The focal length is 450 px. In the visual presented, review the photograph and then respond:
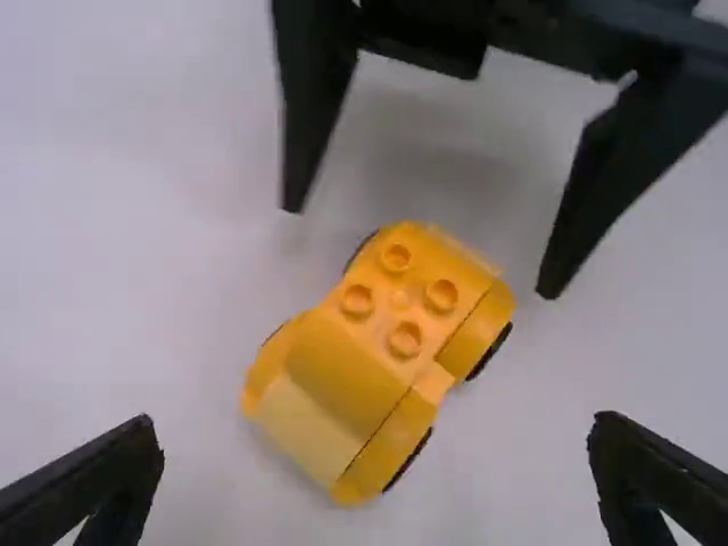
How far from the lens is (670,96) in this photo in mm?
120

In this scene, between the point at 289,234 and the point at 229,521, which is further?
the point at 289,234

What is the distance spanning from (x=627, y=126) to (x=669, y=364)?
0.10 m

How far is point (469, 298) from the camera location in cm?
12.6

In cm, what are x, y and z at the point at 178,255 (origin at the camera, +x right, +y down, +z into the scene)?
(-8.3, -0.9, 18.7)

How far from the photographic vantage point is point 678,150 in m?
0.12

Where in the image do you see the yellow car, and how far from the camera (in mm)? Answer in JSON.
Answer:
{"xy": [375, 353], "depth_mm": 117}

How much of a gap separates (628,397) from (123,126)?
0.840 feet

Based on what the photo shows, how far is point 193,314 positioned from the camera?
17.6cm

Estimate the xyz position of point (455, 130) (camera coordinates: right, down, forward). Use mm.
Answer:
(42, -76, 228)

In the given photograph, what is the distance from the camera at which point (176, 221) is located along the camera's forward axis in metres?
0.19

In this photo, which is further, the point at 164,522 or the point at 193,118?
the point at 193,118

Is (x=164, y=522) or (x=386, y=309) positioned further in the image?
(x=164, y=522)

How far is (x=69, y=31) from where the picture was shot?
0.785ft

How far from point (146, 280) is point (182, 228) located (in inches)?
1.08

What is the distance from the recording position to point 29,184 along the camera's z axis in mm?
196

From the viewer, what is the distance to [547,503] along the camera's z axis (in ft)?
0.51

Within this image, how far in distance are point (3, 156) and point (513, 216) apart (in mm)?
236
